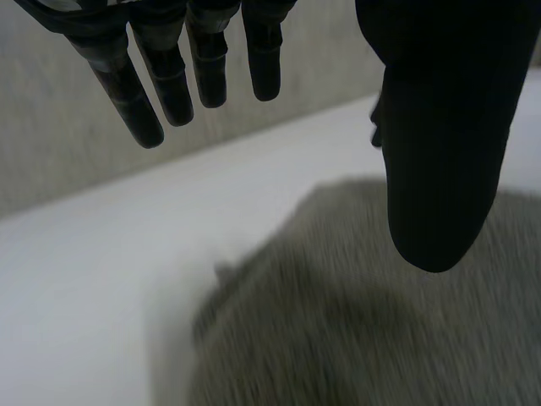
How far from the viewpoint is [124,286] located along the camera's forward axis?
40.2 cm

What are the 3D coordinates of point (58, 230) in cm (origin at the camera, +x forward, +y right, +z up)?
(52.7, -34.0, -4.0)

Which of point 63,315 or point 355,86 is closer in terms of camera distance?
point 63,315

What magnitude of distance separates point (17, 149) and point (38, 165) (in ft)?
0.129

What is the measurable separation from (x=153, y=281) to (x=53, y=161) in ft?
1.179

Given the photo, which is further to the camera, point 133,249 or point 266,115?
point 266,115

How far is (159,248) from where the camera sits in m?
0.443

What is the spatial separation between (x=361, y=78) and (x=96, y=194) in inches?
24.90

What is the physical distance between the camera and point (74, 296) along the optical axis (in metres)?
0.406

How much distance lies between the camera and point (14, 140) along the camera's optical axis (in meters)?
0.561

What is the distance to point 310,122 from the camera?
0.724 metres

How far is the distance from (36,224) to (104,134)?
0.193m

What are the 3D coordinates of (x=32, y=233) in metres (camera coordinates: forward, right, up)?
(0.529, -0.384, -0.045)

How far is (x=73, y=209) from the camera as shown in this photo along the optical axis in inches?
22.58

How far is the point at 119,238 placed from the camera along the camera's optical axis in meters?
0.475

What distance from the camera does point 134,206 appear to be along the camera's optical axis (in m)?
0.538

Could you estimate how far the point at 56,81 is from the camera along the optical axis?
21.93 inches

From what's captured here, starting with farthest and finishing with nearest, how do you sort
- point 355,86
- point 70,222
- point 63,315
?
point 355,86, point 70,222, point 63,315

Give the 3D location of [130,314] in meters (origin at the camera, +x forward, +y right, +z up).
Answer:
(0.369, -0.157, -0.121)

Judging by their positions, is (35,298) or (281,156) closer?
(35,298)

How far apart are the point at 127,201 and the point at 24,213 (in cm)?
20.0

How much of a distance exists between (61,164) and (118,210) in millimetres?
168

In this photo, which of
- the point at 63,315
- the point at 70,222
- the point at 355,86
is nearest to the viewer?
the point at 63,315
